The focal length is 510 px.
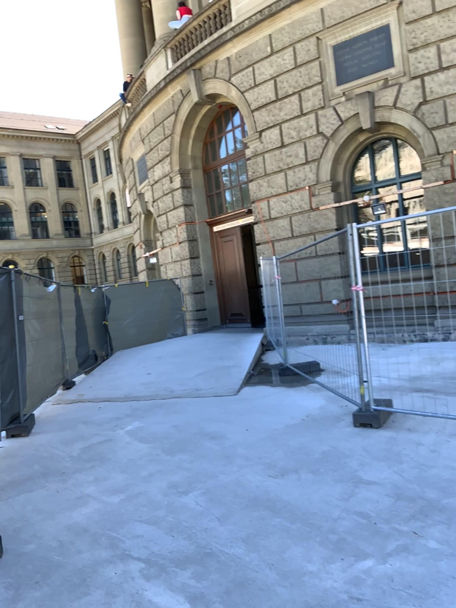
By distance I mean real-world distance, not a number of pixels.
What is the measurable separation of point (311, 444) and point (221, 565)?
198 cm

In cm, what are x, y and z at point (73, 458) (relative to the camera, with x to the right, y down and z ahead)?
(-144, 144, 470)

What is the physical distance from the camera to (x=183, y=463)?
432cm

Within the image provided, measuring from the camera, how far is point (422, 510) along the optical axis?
120 inches

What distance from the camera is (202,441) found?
4852 mm

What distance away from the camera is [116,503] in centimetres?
360

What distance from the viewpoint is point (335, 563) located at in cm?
257

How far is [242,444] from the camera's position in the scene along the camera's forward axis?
466 cm

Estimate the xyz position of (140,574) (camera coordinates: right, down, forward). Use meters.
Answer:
(-0.46, 1.41, 2.64)

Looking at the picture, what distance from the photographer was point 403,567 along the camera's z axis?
8.12 feet

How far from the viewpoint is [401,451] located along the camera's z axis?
407 centimetres

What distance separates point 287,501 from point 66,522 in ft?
4.81

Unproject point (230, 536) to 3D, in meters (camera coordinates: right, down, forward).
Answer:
(0.01, 1.36, 2.94)

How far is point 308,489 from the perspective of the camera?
11.5ft
